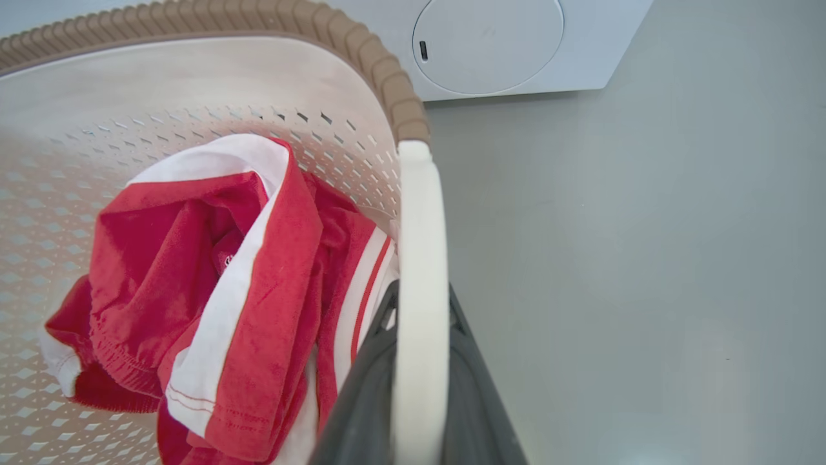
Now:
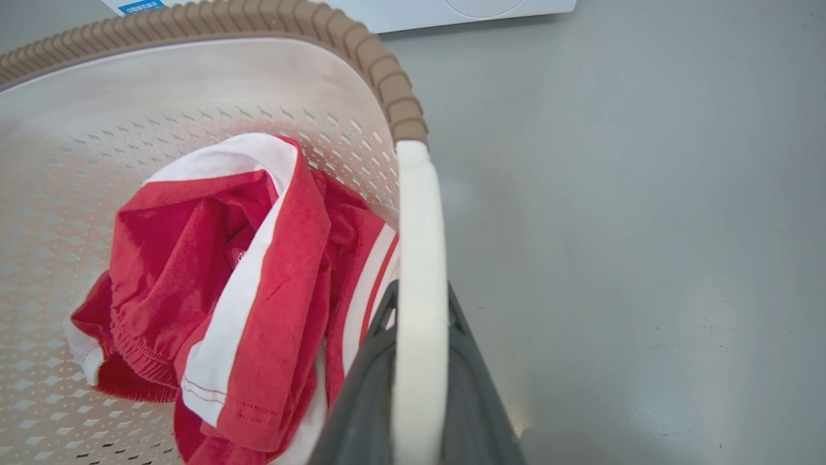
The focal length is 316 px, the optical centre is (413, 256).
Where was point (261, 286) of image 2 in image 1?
moved
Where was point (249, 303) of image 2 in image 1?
moved
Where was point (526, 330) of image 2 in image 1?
out of view
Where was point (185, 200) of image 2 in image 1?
moved
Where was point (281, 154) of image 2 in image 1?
moved
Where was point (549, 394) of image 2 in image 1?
out of view
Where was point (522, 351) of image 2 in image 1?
out of view
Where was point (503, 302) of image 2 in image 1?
out of view
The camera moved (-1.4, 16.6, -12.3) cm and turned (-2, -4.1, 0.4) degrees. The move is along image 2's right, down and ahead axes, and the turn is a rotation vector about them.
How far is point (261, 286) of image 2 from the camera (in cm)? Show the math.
Same point in image 1: it moved, so can't triangulate
Estimated depth: about 14.6 cm
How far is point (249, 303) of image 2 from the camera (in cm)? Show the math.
Same point in image 1: it moved, so can't triangulate
Estimated depth: about 14.2 cm
